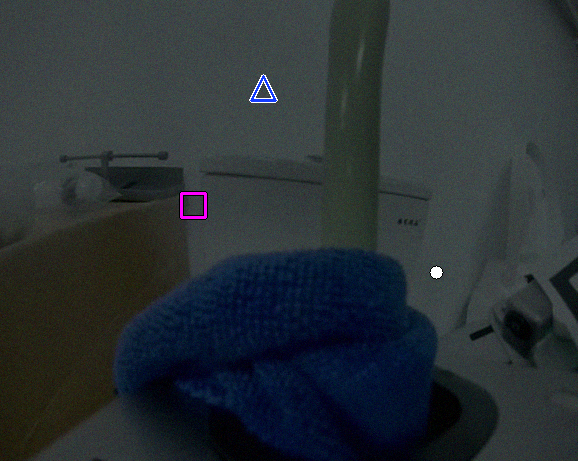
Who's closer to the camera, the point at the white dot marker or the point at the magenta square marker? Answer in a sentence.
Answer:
The point at the magenta square marker is nearer.
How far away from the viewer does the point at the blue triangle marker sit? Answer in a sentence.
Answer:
It's roughly 43.2 cm from the lens.
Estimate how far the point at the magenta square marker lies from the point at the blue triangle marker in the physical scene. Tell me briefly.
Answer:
Close to 31.1 cm.
